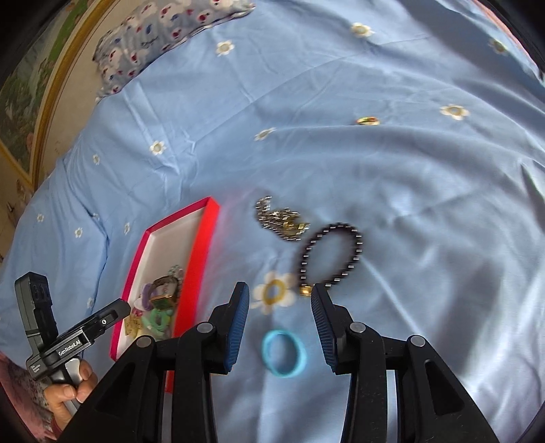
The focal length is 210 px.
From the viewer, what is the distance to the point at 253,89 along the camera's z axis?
39.6 centimetres

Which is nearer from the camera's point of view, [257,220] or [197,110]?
[257,220]

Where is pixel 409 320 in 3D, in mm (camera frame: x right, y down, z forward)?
(89, 58, 112)

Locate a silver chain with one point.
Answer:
(280, 218)

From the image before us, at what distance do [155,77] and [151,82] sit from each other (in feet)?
0.065

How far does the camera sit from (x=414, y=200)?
0.156 metres

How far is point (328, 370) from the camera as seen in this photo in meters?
0.120

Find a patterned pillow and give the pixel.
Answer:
(163,37)

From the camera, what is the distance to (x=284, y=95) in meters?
0.371

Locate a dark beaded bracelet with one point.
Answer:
(330, 256)

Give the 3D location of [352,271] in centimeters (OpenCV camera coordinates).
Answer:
(6.1, 3.0, 15.9)

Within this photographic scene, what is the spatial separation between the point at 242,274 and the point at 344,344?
0.167m

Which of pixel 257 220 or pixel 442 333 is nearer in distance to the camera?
pixel 442 333

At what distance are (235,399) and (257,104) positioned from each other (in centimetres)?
50.4

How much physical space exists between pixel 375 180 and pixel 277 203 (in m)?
0.120

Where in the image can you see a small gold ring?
[368, 121]

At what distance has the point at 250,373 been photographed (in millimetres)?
146

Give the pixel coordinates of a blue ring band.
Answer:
[284, 352]

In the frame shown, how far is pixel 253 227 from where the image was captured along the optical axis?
26.1 centimetres

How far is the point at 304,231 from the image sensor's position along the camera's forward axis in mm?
212

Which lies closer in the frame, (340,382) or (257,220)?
(340,382)

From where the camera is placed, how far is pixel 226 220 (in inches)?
12.01
